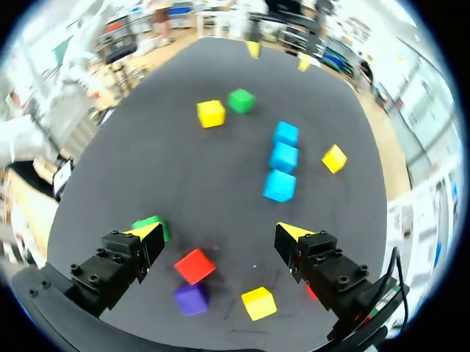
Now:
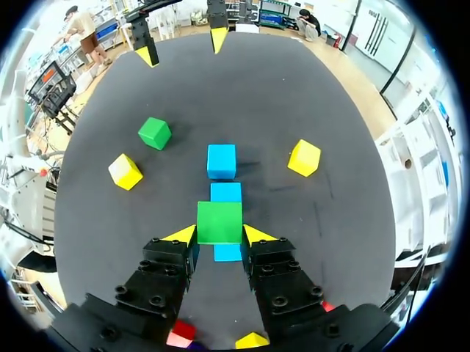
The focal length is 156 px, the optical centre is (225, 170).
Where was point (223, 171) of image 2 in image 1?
[288, 139]
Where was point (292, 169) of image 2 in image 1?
[324, 162]
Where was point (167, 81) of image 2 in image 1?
[251, 74]
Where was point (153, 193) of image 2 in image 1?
[227, 136]
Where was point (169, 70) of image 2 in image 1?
[252, 67]
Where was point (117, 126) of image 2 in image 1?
[203, 84]
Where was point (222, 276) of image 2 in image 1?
[259, 214]
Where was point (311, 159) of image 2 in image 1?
[339, 160]
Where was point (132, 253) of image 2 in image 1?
[187, 172]
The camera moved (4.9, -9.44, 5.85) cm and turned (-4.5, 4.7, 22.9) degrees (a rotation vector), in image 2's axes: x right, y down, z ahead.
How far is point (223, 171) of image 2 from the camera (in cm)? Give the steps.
Match in image 1: (288, 139)
Lens distortion: too large to triangulate
Estimated depth ≈ 16.1 cm
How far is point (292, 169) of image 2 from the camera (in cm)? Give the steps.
Match in image 1: (324, 162)
Lens distortion: too large to triangulate
Estimated depth ≈ 18.8 cm
